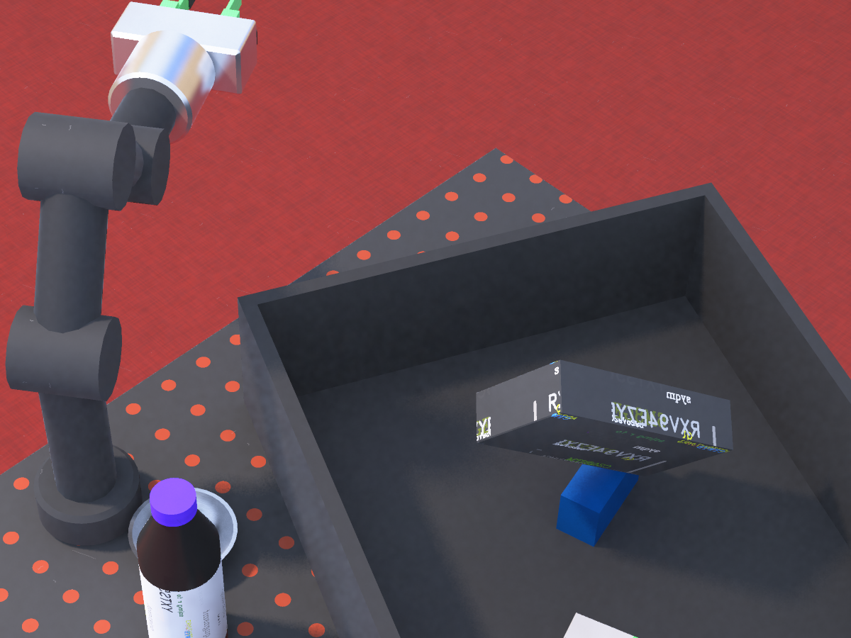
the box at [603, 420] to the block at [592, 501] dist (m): 0.13
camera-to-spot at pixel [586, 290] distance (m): 1.49
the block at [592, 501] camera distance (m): 1.33
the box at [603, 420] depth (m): 1.22
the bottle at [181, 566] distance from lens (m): 1.19
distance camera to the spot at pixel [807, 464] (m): 1.40
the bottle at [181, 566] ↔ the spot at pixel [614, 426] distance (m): 0.31
